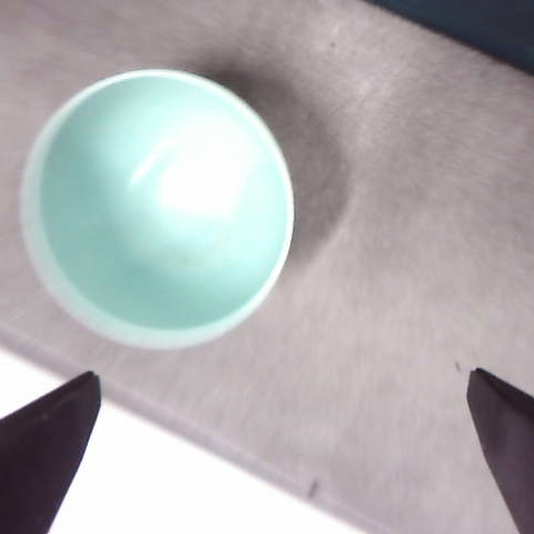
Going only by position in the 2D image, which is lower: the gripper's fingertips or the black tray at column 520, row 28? The gripper's fingertips
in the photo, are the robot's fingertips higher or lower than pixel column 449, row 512 Higher
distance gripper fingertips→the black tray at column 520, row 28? 8.4 inches
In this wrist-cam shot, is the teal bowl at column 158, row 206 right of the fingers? No
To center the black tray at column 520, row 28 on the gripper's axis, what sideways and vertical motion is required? Right 4.4 inches; up 3.6 inches
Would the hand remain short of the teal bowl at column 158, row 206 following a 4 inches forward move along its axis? Yes
